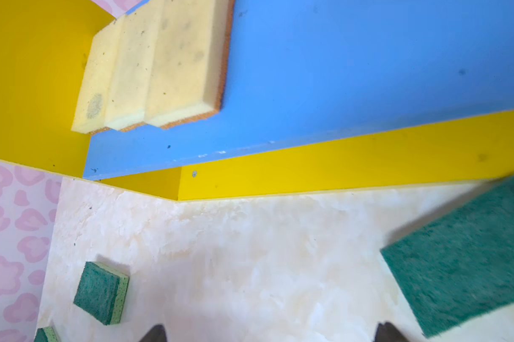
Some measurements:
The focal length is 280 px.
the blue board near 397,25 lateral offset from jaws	Right by 69 millimetres.
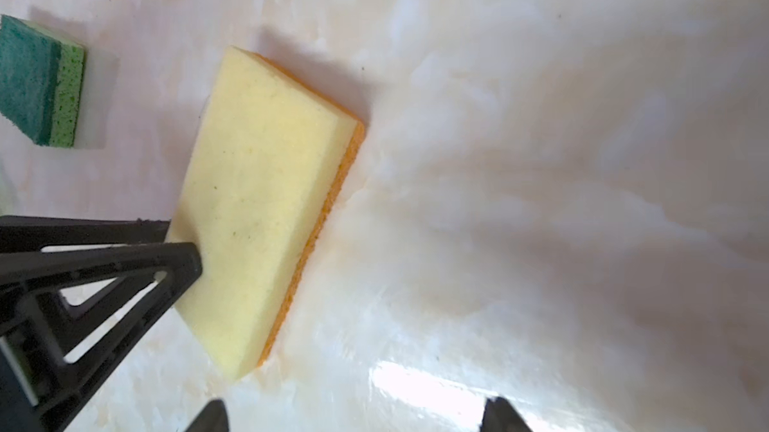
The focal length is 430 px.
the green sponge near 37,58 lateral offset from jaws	Left by 218 millimetres.
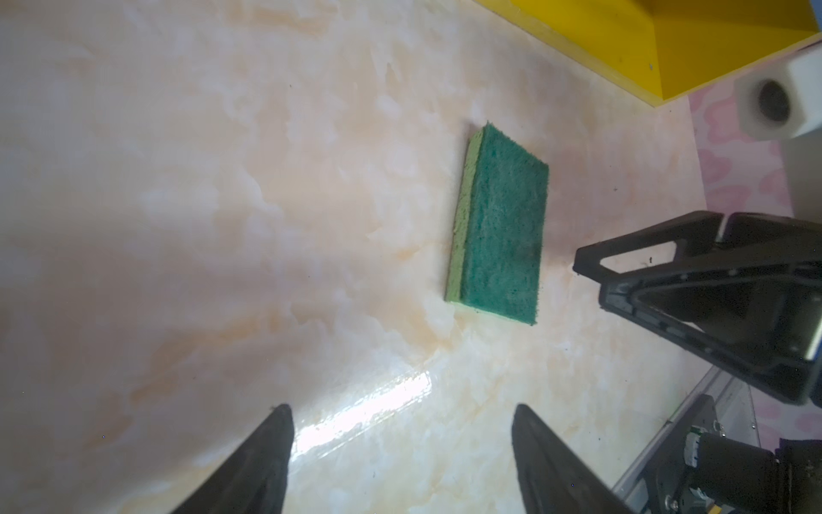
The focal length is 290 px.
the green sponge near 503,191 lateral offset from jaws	Right by 72 millimetres.
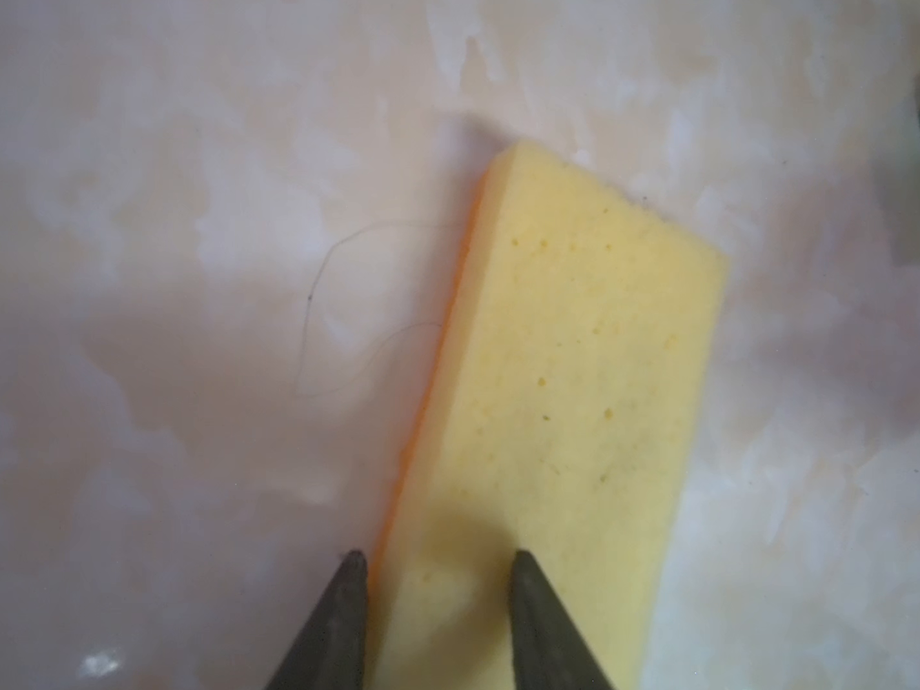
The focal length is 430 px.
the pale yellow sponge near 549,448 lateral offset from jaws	Right by 26 millimetres.
